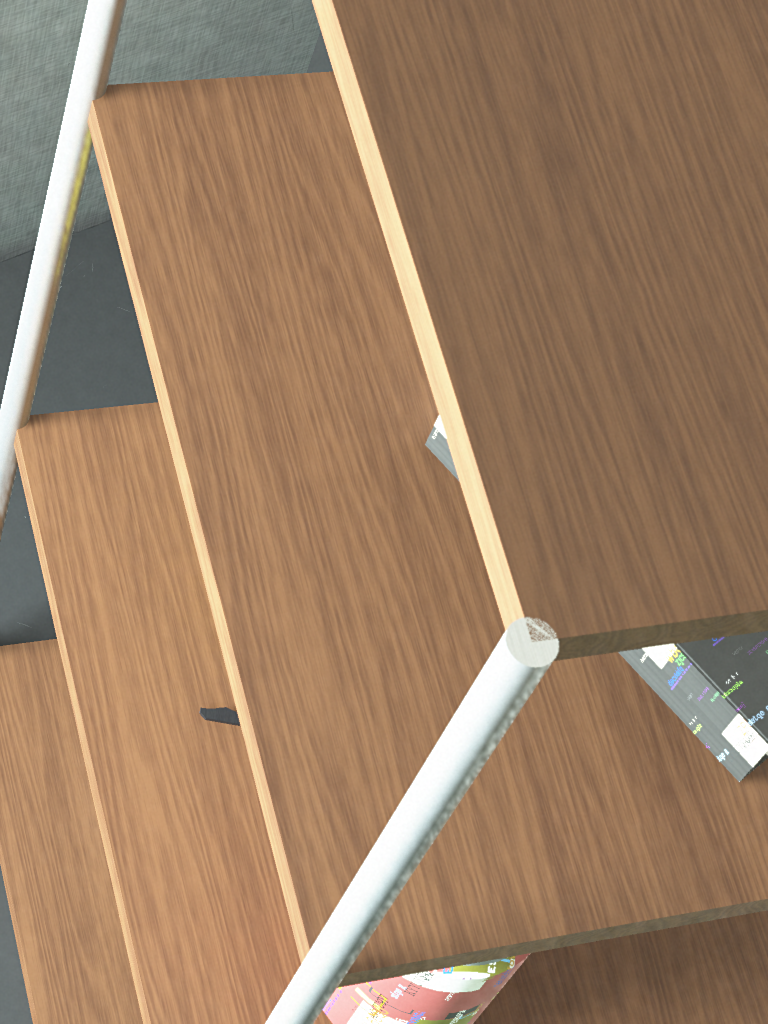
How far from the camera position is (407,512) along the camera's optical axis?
96.1 centimetres

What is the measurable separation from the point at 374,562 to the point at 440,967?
15.0 centimetres

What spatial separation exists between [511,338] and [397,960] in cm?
26.5

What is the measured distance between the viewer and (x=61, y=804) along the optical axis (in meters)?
1.41

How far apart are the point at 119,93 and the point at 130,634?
0.907 feet

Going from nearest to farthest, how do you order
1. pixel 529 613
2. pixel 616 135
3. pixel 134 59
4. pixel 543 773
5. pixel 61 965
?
pixel 529 613 < pixel 616 135 < pixel 543 773 < pixel 61 965 < pixel 134 59

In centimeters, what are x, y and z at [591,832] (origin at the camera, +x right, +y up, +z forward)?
(7.3, -11.2, 91.4)

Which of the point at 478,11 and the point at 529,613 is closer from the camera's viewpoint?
the point at 529,613

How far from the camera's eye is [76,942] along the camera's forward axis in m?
1.38

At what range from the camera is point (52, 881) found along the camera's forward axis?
1391 millimetres

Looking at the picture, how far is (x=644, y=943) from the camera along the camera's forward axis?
1177 mm

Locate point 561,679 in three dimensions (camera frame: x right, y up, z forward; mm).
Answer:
(64, -60, 942)

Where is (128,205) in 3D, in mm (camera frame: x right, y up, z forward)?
(-98, 117, 999)

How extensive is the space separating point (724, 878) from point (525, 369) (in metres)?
0.29

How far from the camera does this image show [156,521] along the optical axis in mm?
1224

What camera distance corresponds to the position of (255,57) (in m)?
1.58

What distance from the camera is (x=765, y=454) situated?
69.9 cm

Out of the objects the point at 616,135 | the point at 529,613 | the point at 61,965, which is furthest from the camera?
the point at 61,965

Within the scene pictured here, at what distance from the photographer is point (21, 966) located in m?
1.38

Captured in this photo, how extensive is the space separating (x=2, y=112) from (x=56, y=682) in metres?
0.32

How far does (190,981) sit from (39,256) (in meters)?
0.32

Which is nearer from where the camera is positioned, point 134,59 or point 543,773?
point 543,773

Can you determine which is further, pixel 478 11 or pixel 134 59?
pixel 134 59
